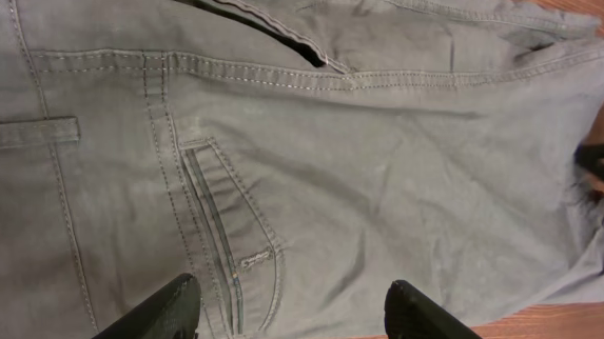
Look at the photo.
- closer: the spot at x=423, y=52 or the spot at x=459, y=173: spot at x=423, y=52
- direct distance the spot at x=260, y=316–the spot at x=559, y=243 (cm): 27.4
- the spot at x=565, y=334 → the spot at x=255, y=107 length (cm): 46.9
